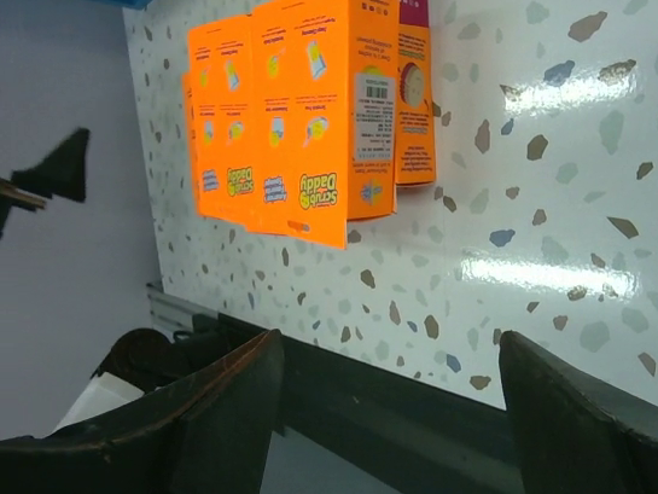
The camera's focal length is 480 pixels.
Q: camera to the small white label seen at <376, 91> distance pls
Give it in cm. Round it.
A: Around 28 centimetres.
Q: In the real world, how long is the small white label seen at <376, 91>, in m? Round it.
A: My estimate is 0.05 metres.
